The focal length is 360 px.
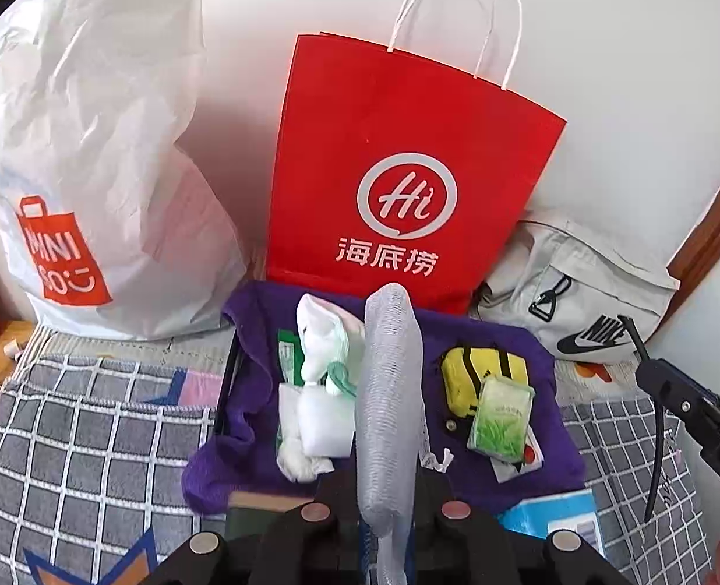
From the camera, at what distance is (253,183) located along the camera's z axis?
0.380m

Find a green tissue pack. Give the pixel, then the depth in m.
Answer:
(501, 418), 0.293 m

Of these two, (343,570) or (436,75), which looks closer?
(343,570)

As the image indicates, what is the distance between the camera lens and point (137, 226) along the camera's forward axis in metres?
0.199

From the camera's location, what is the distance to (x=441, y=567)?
5.7cm

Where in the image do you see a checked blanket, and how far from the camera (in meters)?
(85, 459), 0.209 meters

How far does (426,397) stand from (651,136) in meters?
0.497

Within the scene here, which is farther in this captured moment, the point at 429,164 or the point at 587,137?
the point at 587,137

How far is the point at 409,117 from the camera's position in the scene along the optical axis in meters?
0.250

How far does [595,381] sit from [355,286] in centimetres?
37.6

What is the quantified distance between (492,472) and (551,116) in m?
0.329

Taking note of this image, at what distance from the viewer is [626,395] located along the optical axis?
0.424m

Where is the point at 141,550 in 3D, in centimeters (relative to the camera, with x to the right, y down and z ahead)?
(-16.8, 17.9, 17.5)

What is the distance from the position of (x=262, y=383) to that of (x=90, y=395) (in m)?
0.170

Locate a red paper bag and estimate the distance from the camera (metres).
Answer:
[405,179], 0.287 metres

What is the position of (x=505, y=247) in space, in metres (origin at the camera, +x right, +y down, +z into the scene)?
(0.174, -0.059, 0.406)

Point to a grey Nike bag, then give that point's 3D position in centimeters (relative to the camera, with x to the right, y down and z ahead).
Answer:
(580, 290), at (26.3, -1.2, 37.3)

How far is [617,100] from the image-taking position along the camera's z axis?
0.328 metres

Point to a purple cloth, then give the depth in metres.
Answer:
[248, 447], 0.241 metres

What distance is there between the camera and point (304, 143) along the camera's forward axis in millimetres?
264

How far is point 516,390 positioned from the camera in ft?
1.018

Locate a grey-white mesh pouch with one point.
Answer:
(391, 389)
